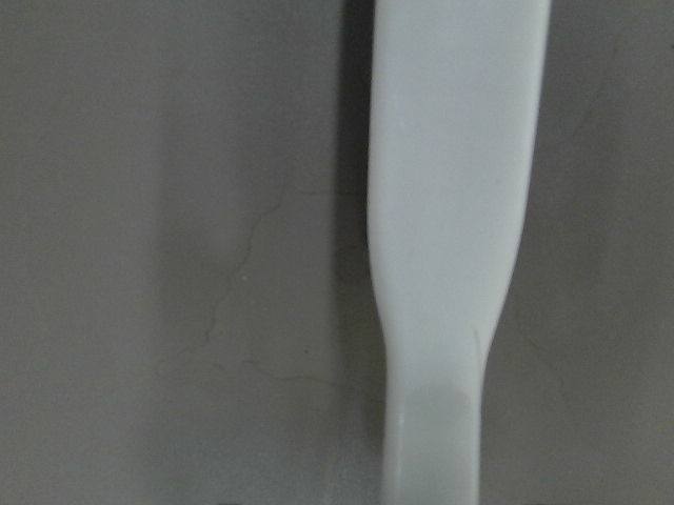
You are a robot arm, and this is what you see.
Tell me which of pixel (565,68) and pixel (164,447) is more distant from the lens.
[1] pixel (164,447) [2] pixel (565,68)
1
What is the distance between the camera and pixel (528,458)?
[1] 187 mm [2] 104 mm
1
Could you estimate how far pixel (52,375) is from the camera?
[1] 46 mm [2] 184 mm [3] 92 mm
2
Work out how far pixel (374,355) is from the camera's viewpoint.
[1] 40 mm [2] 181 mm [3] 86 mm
2
